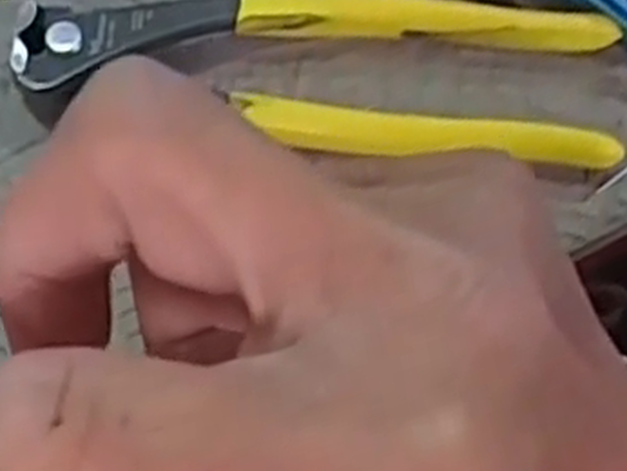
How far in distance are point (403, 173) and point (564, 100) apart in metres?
0.17

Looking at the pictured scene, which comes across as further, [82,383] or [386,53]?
[386,53]

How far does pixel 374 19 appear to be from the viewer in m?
0.32

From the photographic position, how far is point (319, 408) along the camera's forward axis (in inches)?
4.66

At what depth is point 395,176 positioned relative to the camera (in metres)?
0.16

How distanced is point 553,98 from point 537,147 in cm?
2.2

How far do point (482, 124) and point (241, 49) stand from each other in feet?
0.24

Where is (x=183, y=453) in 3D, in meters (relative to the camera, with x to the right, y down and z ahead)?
(-0.014, 0.023, 0.115)

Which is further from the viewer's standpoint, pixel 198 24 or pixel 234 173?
pixel 198 24

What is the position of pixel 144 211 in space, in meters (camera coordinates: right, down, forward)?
(-0.019, -0.003, 0.122)

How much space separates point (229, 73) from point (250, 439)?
0.22 metres

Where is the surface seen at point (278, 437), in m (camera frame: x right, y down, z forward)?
(-0.004, 0.021, 0.116)

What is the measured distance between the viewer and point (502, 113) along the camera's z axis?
0.32 metres

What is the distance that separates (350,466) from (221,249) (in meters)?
0.03

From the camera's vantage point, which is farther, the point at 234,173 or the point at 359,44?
the point at 359,44

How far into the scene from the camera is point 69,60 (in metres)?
0.31

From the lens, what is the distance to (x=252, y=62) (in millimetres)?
326

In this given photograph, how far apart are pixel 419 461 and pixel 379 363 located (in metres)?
0.01

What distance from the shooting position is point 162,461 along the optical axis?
4.52 inches

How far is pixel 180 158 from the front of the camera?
122mm

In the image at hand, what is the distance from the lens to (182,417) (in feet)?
0.38
